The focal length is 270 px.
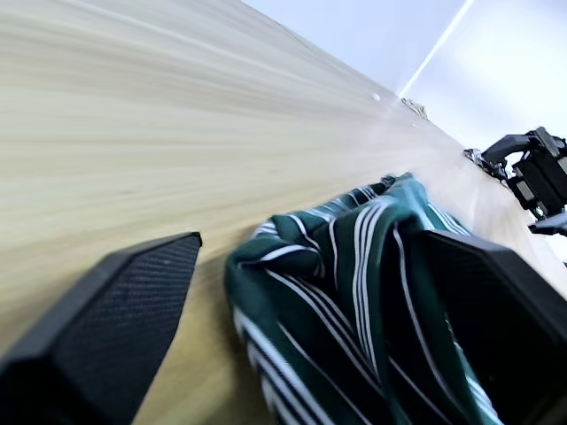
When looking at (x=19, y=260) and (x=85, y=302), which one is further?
(x=19, y=260)

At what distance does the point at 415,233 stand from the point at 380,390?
51 millimetres

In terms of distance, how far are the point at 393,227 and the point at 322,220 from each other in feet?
0.14

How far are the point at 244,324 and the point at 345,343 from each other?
32 millimetres

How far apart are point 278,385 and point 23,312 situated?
6.9 cm

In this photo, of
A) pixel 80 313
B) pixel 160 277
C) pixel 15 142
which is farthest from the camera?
pixel 15 142

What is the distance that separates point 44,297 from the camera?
0.07 metres

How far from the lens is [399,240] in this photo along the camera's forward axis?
0.09 m

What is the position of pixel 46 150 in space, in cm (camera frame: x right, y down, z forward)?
(-9.5, -3.0, 10.4)

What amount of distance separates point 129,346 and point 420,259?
86 mm

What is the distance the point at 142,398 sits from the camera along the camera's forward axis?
2.45 inches

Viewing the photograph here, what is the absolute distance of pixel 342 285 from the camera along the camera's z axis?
3.81 inches

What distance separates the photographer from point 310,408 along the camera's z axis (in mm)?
73

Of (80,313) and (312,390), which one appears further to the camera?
(312,390)

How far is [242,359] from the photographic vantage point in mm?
82

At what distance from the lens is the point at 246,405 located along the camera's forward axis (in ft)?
0.27

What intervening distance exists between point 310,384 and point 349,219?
0.06 metres

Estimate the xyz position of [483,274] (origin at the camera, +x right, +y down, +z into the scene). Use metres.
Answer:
(0.046, 0.012, 0.065)

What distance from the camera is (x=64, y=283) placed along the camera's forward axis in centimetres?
7.7

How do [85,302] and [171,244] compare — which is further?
[171,244]

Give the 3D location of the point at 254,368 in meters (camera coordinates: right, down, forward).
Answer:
(-0.011, 0.042, 0.080)

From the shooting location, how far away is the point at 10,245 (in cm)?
7.6

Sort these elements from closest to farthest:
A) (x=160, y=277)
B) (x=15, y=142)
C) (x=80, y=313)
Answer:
(x=80, y=313), (x=160, y=277), (x=15, y=142)
